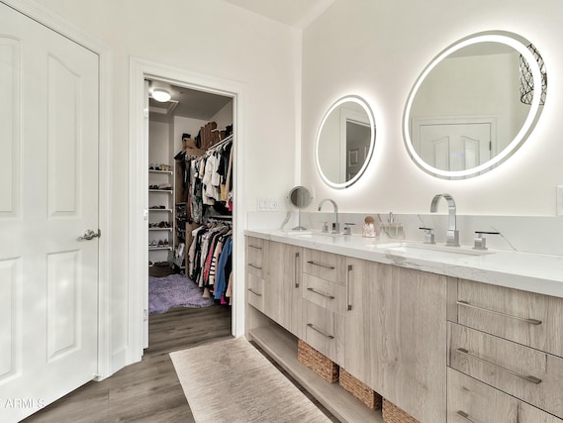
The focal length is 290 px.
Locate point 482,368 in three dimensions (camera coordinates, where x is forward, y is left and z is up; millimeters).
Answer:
(873, -625, -486)

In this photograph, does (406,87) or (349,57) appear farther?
(349,57)

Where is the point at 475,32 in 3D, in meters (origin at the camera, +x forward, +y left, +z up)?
(1.47, -1.02, 0.94)

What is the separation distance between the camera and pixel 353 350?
1364 mm

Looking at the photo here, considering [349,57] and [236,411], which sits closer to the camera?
[236,411]

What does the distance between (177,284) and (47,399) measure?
8.19 feet

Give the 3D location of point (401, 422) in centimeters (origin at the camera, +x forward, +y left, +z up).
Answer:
(124, -53, -92)

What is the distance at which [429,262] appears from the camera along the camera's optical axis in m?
1.02

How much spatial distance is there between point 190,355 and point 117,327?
1.80 feet

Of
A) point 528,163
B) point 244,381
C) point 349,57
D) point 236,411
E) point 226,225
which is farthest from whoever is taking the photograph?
point 226,225

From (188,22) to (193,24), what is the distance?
0.04 m

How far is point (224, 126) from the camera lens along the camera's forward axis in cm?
491

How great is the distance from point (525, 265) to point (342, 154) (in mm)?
1627

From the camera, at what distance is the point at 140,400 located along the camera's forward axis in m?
1.66

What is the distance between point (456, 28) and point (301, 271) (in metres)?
1.64

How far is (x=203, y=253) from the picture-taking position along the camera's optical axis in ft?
11.6

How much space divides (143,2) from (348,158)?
76.1 inches

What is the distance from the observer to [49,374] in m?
1.62

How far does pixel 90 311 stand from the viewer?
1.87 m

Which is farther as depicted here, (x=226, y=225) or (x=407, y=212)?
(x=226, y=225)

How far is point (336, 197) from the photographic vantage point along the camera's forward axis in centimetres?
242

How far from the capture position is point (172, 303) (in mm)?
3325

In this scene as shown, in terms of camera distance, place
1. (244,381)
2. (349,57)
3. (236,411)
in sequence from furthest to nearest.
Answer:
1. (349,57)
2. (244,381)
3. (236,411)
